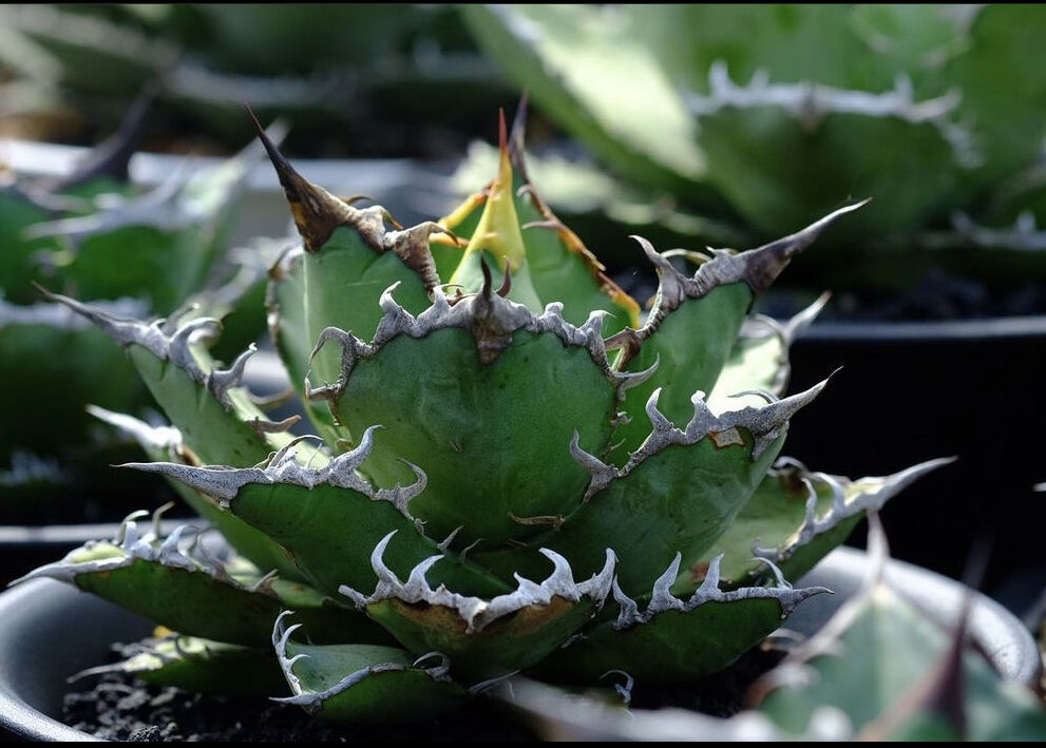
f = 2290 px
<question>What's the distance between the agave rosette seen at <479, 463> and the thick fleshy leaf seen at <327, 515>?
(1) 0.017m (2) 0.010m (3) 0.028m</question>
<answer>3</answer>
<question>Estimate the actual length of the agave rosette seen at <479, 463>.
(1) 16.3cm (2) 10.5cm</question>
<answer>1</answer>
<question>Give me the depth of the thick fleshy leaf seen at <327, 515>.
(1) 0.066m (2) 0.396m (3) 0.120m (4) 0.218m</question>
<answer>2</answer>
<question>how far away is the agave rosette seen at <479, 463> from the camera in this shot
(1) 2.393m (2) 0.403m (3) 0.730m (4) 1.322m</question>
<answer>2</answer>
